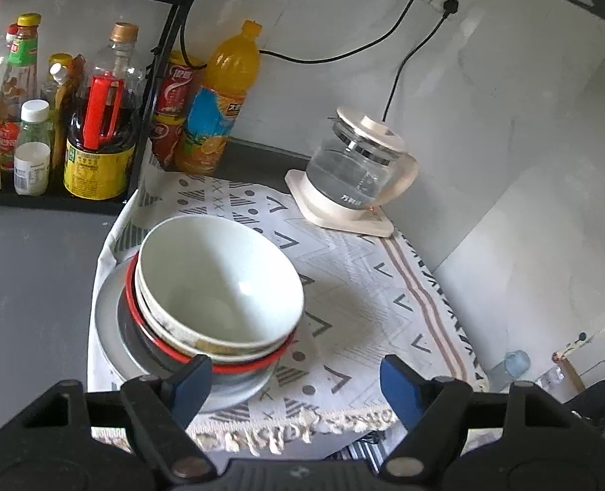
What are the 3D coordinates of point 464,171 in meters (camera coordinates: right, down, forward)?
(0.487, -0.230, 1.015)

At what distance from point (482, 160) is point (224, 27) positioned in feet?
2.73

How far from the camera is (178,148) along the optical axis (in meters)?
0.60

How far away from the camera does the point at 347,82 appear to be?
690 millimetres

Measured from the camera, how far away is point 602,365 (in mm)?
1148

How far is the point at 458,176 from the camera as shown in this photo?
3.374ft

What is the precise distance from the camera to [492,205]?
1204 millimetres

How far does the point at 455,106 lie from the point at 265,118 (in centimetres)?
48.0

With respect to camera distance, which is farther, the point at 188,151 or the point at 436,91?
the point at 436,91

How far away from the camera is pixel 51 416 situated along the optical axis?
71 millimetres

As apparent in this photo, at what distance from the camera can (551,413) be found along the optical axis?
72mm

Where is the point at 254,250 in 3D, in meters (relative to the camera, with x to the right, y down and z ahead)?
(-0.049, 0.005, 0.379)

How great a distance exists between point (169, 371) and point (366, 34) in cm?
65.8

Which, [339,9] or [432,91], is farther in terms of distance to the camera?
[432,91]

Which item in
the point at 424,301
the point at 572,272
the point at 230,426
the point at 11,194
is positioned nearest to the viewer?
the point at 230,426

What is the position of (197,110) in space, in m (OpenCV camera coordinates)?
(-0.172, -0.226, 0.558)

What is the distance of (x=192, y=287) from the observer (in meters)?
0.36

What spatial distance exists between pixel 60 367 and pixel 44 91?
35.7 centimetres

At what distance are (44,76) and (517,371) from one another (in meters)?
1.21

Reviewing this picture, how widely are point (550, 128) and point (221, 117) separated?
106.1 centimetres

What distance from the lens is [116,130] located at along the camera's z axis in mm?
416

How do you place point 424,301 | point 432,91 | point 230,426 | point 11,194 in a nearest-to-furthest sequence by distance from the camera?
point 230,426 → point 11,194 → point 424,301 → point 432,91
